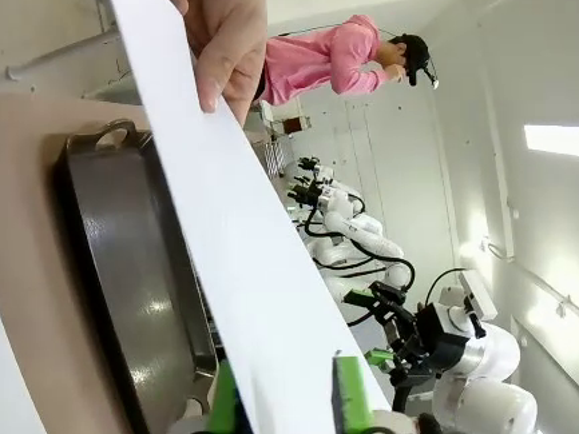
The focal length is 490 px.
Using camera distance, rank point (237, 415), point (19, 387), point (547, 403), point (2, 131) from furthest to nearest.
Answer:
point (547, 403), point (2, 131), point (19, 387), point (237, 415)

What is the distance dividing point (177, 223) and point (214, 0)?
0.465 m

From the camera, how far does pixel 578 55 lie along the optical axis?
2108mm

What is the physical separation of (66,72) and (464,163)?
352.2 centimetres

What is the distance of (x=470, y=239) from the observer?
453.0 centimetres

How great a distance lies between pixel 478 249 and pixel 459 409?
403.4 cm

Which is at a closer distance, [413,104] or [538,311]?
[538,311]

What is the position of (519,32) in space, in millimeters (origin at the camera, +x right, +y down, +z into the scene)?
(1456, -1166, 2661)

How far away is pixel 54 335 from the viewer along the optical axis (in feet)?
1.225

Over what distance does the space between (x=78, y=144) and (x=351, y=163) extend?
4.465 m

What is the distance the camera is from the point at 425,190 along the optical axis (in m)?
4.836

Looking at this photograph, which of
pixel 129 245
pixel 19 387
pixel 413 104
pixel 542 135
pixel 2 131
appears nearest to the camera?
pixel 19 387

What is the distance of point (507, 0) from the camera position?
8.777 feet

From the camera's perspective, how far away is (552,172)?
2.721 m

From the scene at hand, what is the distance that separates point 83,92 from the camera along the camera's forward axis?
2176 mm

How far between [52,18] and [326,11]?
205.3cm

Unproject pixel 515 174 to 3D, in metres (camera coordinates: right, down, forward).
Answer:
(1.662, -0.322, 3.284)

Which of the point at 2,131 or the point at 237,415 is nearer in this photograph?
the point at 237,415

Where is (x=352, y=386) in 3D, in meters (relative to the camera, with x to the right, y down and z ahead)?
(0.017, 0.046, 0.125)

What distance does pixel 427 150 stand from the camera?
4.766 metres

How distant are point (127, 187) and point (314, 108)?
14.158 ft

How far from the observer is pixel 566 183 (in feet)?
8.490

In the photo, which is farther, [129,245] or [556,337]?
[556,337]
